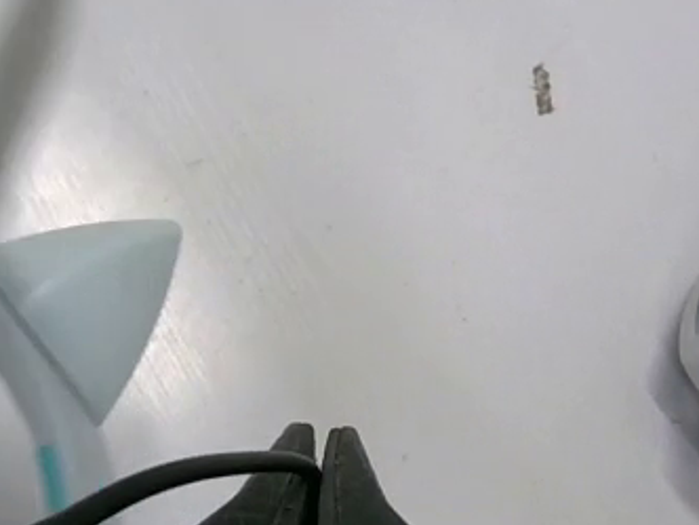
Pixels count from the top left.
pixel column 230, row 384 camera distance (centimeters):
40.8
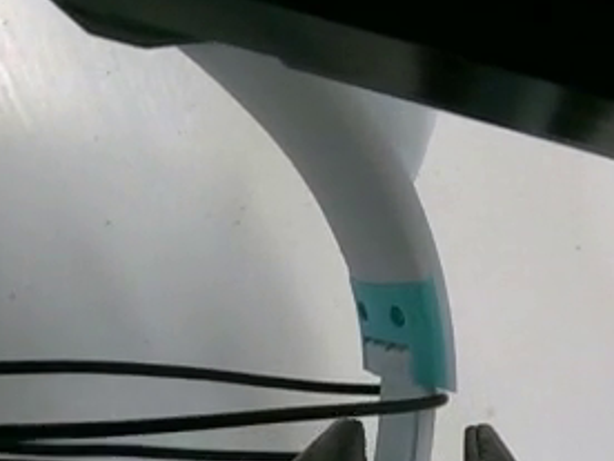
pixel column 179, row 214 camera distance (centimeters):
30.9
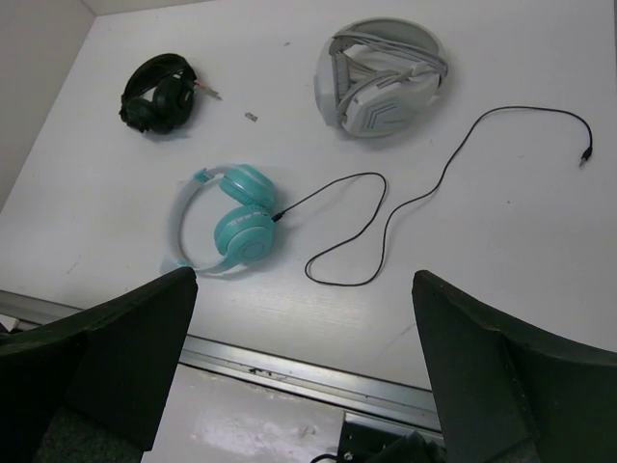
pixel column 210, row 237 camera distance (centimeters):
61.8
